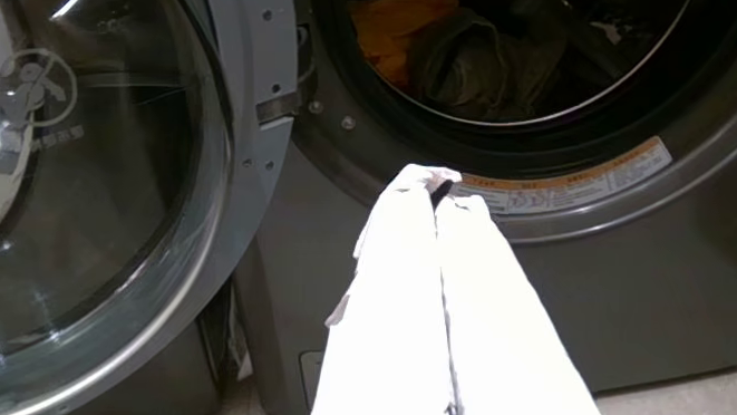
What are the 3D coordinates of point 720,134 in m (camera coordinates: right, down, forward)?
(0.359, -0.074, 0.759)

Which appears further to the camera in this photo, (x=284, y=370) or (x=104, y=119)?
(x=284, y=370)

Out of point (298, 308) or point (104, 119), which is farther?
point (298, 308)

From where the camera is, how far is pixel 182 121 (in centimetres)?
56.9

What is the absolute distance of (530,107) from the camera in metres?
0.963

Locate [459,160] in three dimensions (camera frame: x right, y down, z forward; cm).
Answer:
(9.3, -4.9, 76.5)

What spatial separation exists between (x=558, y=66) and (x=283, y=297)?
1.555ft

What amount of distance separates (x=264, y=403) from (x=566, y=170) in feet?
1.544

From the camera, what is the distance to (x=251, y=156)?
0.603 m

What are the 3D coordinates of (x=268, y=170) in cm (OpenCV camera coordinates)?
(-8.4, -3.1, 62.0)

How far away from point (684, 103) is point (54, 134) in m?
0.595

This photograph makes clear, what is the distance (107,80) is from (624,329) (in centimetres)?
65.0

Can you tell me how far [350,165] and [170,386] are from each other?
37.5 cm

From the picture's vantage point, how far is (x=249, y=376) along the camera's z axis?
1.005m

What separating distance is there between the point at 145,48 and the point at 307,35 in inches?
6.33

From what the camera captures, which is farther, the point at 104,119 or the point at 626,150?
the point at 626,150

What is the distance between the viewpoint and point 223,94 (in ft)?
1.845

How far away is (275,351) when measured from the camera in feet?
2.787

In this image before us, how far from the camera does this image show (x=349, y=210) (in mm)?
736

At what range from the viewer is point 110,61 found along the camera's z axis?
0.532 m

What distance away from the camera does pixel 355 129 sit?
72.3 cm
